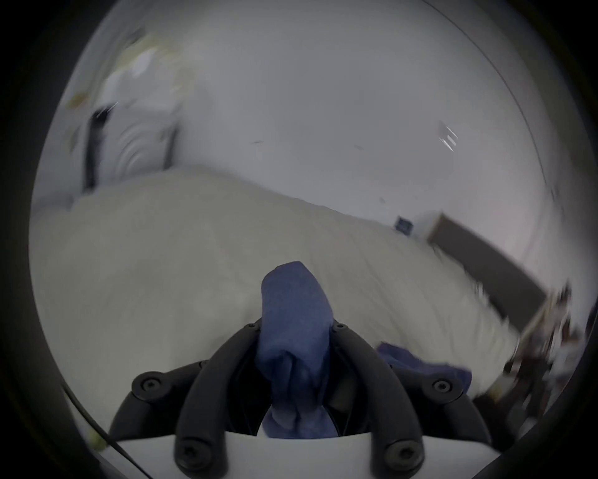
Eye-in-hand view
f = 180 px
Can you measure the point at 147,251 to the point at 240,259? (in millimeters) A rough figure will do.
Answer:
about 220 mm
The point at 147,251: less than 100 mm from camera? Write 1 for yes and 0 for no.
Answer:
0
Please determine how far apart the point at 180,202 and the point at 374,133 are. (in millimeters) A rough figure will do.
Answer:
about 1220 mm
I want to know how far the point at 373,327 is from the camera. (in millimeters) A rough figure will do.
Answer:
about 314 mm
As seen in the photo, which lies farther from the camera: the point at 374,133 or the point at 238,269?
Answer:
the point at 374,133
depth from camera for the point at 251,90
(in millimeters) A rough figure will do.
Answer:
about 845 mm
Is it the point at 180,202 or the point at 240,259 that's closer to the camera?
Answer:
the point at 240,259
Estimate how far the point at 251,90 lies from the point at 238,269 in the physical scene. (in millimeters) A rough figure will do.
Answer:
about 1150 mm
